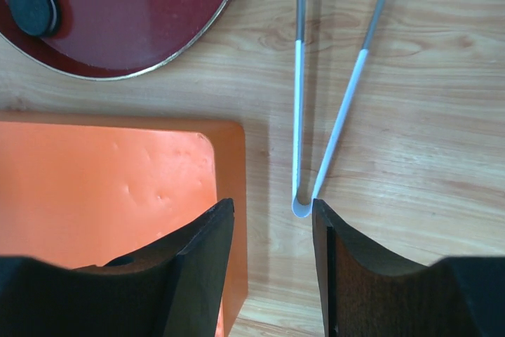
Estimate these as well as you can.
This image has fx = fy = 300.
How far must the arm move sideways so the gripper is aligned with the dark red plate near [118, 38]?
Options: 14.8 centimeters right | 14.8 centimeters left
14.8 centimeters left
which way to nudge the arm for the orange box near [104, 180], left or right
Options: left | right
left
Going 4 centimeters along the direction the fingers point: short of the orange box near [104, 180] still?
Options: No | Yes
Yes
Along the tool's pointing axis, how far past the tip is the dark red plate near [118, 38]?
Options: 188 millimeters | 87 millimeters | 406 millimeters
188 millimeters
